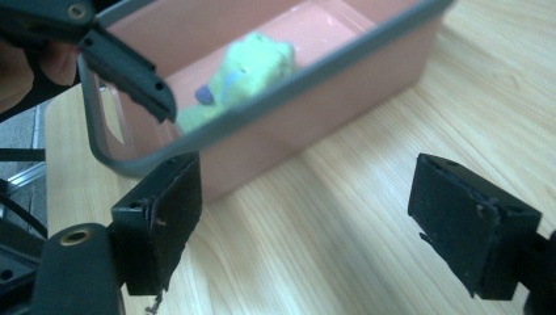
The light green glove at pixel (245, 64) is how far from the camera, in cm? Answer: 22.7
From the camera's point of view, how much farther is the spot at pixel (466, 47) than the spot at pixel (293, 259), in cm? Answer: 5.7
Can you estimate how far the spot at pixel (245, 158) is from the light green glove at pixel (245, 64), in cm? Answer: 7.8
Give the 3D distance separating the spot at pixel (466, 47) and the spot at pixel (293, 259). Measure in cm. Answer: 24.0
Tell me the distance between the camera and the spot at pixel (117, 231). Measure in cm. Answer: 6.4
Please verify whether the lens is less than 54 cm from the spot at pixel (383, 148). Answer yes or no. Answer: Yes.
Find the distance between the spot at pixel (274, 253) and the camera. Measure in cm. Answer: 20.3
